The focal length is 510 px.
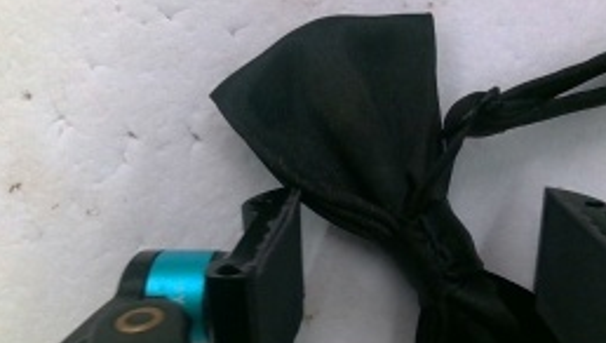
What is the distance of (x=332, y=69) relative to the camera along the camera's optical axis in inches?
4.07

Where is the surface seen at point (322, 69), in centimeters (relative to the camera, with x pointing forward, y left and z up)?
(10.3, -0.4, 2.0)

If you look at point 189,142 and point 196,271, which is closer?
point 196,271

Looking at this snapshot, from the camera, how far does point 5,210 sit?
123 mm

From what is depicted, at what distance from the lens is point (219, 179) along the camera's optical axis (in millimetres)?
117

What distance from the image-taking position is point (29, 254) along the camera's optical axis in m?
0.121

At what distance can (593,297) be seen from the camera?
67 mm

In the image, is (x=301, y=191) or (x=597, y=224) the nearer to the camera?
(x=597, y=224)

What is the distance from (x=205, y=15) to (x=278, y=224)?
0.200 feet

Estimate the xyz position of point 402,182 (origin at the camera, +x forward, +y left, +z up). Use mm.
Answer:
(97, -19, -2)

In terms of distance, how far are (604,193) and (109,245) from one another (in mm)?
110

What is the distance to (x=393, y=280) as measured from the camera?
108mm

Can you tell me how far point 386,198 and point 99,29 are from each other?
77 millimetres

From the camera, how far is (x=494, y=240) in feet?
0.346

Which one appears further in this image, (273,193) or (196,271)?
(273,193)

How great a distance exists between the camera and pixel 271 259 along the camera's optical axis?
76 mm

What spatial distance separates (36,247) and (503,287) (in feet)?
0.330

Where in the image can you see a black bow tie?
[391, 167]
